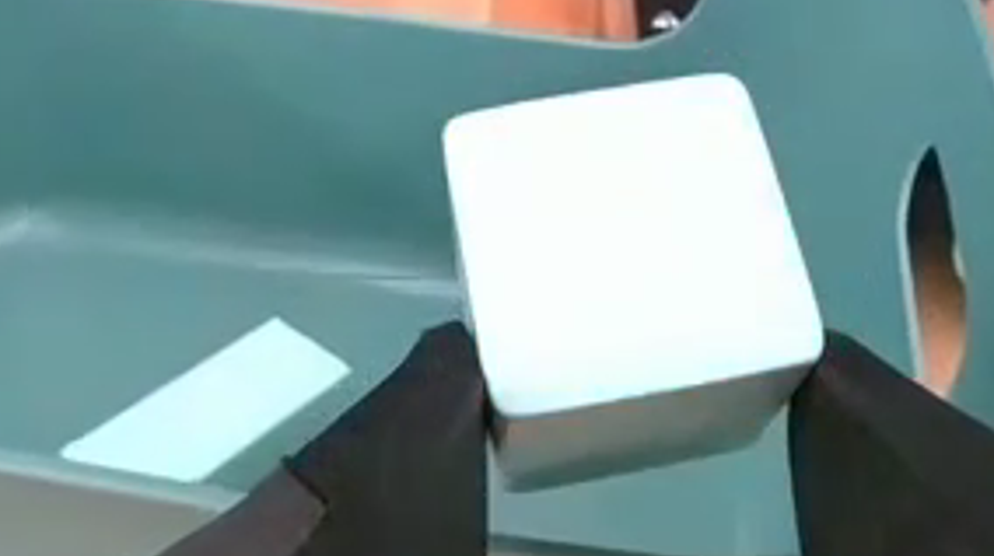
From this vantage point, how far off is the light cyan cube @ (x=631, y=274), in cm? Depth: 10.2cm.
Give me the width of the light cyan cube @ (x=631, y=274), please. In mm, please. 31mm, roughly.
